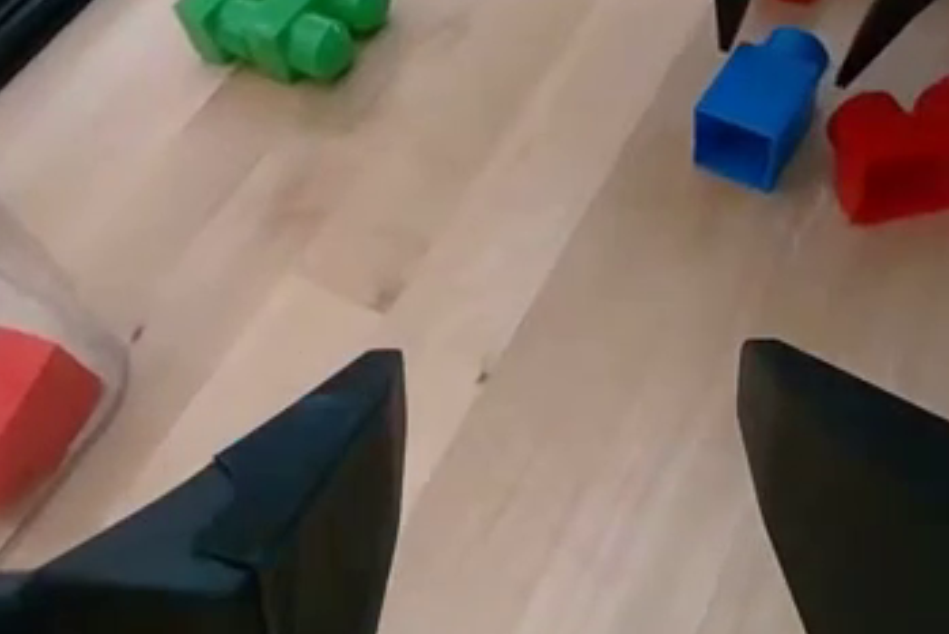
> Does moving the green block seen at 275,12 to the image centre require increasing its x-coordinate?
yes
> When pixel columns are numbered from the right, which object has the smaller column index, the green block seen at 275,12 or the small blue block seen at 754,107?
the small blue block
